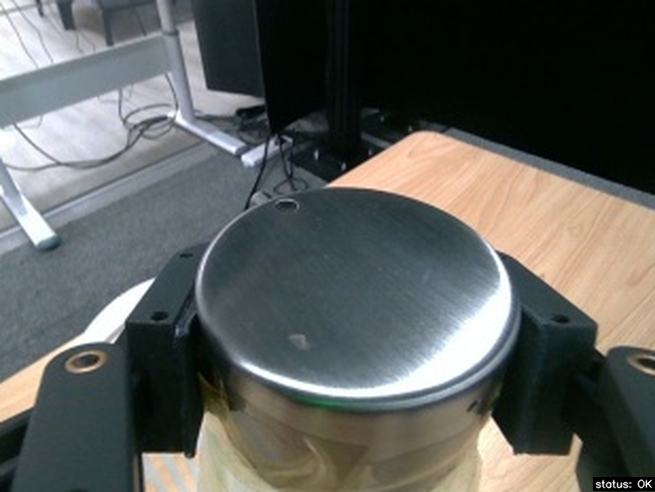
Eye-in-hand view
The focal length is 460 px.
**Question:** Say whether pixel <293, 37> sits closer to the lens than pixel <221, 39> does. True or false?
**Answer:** true

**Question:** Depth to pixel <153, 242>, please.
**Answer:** 1.39 meters

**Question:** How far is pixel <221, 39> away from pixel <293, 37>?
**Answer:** 0.54 meters

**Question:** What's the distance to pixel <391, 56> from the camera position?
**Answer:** 1.26 meters

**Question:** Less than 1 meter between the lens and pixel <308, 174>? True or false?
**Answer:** false

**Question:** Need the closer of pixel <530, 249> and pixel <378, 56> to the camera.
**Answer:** pixel <530, 249>

